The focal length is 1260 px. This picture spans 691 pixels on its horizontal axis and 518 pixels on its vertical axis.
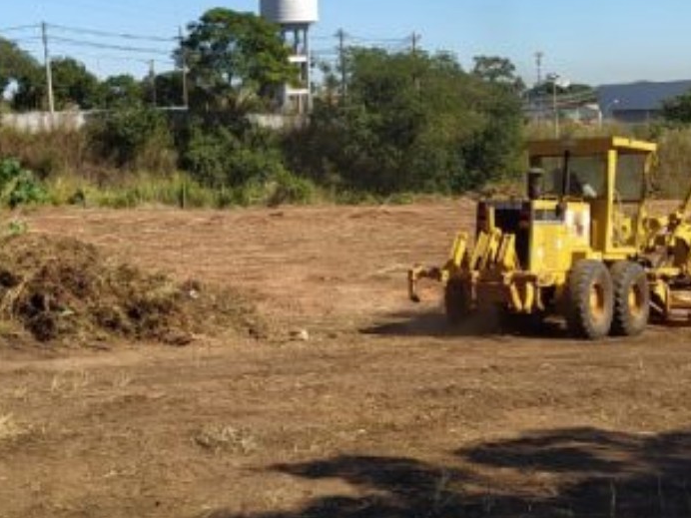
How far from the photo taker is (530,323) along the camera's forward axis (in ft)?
49.0

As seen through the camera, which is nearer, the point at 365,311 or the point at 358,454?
the point at 358,454

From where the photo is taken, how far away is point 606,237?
1477cm

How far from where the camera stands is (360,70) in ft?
141

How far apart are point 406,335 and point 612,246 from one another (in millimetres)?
2593

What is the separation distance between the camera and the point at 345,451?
26.1ft

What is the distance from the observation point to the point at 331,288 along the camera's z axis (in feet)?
64.9

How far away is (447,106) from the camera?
41931mm

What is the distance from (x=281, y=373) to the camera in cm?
1112

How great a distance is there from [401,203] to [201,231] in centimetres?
1079

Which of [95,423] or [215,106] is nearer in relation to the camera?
[95,423]

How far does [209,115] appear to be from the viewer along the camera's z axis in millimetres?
47032

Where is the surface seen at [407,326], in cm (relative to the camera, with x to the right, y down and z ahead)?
(75, 83, 1575)

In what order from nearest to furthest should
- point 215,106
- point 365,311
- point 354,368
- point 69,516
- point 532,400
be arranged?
point 69,516
point 532,400
point 354,368
point 365,311
point 215,106

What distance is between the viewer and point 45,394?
10.0 meters

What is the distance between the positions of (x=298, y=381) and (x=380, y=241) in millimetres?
16907

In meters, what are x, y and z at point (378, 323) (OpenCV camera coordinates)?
(0.41, 0.81, 16.09)

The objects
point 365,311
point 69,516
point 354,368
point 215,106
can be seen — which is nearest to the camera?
point 69,516

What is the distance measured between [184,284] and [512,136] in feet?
91.6

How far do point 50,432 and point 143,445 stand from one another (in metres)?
0.84

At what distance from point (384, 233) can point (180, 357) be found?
17097mm

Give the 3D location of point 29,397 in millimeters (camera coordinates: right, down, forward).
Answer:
(-2509, 1105, 9894)
